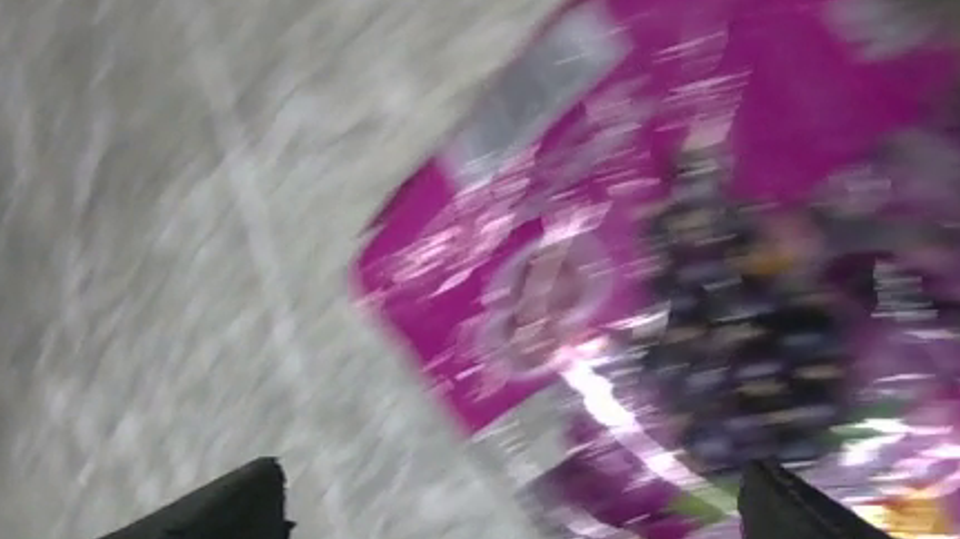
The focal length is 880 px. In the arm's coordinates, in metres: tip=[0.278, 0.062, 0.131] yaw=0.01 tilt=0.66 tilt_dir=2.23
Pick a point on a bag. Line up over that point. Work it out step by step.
Bag: at (771, 292)
Spot straight below the gripper: (635, 370)
Offset right in the picture ≈ 0.029 m
Offset up in the picture ≈ 0.022 m
Picture right, in the arm's axes = (cos(yaw), sin(yaw)) = (cos(0.01), sin(0.01)) = (1.000, 0.010)
Picture up, in the arm's axes = (-sin(yaw), cos(yaw)) = (-0.010, 1.000)
Move = offset right × picture right + offset up × picture up = 0.029 × (1.000, 0.010) + 0.022 × (-0.010, 1.000) = (0.029, 0.022) m
New position = tip + move = (0.278, 0.062) + (0.029, 0.022) = (0.307, 0.084) m
Length of the move = √(0.029² + 0.022²) = 0.036 m
Lined up already (within 0.02 m)? 0.036 ≥ 0.02, so no
